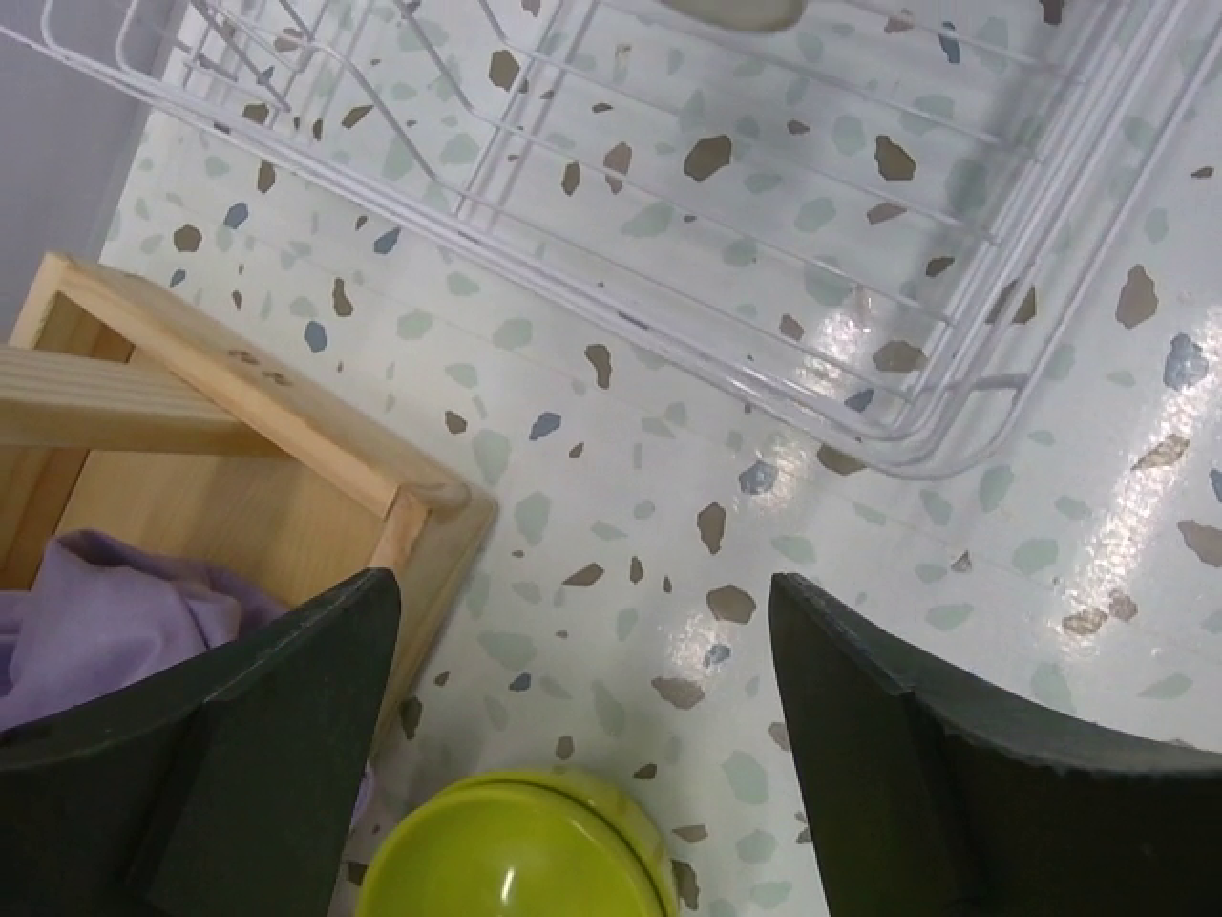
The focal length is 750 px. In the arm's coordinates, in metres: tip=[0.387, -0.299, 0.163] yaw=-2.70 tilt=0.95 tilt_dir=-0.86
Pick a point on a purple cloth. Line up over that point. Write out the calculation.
Purple cloth: at (111, 612)
Going straight down, the gripper lands at: (730, 549)
Gap right in the image: about -0.201 m
Gap up in the image: about -0.023 m
Image right, in the arm's axes = (cos(yaw), sin(yaw)) = (cos(-2.70), sin(-2.70)) = (-0.904, -0.427)
Image up, in the arm's axes = (-sin(yaw), cos(yaw)) = (0.427, -0.904)
Move = gap right * image right + gap up * image up = -0.201 * (-0.904, -0.427) + (-0.023) * (0.427, -0.904) = (0.172, 0.107) m
Goal = tip + move = (0.387, -0.299) + (0.172, 0.107) = (0.559, -0.192) m
Distance to move = sqrt(0.172^2 + 0.107^2) = 0.203 m
Already lined up (within 0.02 m)? 0.203 >= 0.02, so no
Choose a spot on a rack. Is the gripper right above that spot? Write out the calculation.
Rack: at (673, 176)
Going straight down, the gripper lands at: (730, 549)
Gap right in the image: about -0.023 m
Gap up in the image: about 0.149 m
Image right, in the arm's axes = (cos(yaw), sin(yaw)) = (cos(-2.70), sin(-2.70)) = (-0.904, -0.427)
Image up, in the arm's axes = (-sin(yaw), cos(yaw)) = (0.427, -0.904)
Move = gap right * image right + gap up * image up = -0.023 * (-0.904, -0.427) + 0.149 * (0.427, -0.904) = (0.084, -0.125) m
Goal = tip + move = (0.387, -0.299) + (0.084, -0.125) = (0.471, -0.424) m
Distance to move = sqrt(0.084^2 + (-0.125)^2) = 0.151 m
Lined up (within 0.02 m)? 0.151 >= 0.02, so no
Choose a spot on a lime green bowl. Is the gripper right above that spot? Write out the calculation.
Lime green bowl: at (493, 849)
Going straight down, the gripper lands at: (730, 549)
Gap right in the image: about -0.080 m
Gap up in the image: about -0.110 m
Image right, in the arm's axes = (cos(yaw), sin(yaw)) = (cos(-2.70), sin(-2.70)) = (-0.904, -0.427)
Image up, in the arm's axes = (-sin(yaw), cos(yaw)) = (0.427, -0.904)
Move = gap right * image right + gap up * image up = -0.080 * (-0.904, -0.427) + (-0.110) * (0.427, -0.904) = (0.025, 0.134) m
Goal = tip + move = (0.387, -0.299) + (0.025, 0.134) = (0.412, -0.165) m
Distance to move = sqrt(0.025^2 + 0.134^2) = 0.136 m
Lined up (within 0.02 m)? 0.136 >= 0.02, so no
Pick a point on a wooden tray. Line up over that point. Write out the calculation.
Wooden tray: at (197, 449)
Going straight down, the gripper lands at: (730, 549)
Gap right in the image: about -0.194 m
Gap up in the image: about 0.036 m
Image right, in the arm's axes = (cos(yaw), sin(yaw)) = (cos(-2.70), sin(-2.70)) = (-0.904, -0.427)
Image up, in the arm's axes = (-sin(yaw), cos(yaw)) = (0.427, -0.904)
Move = gap right * image right + gap up * image up = -0.194 * (-0.904, -0.427) + 0.036 * (0.427, -0.904) = (0.191, 0.050) m
Goal = tip + move = (0.387, -0.299) + (0.191, 0.050) = (0.578, -0.249) m
Distance to move = sqrt(0.191^2 + 0.050^2) = 0.197 m
Already lined up (within 0.02 m)? 0.197 >= 0.02, so no
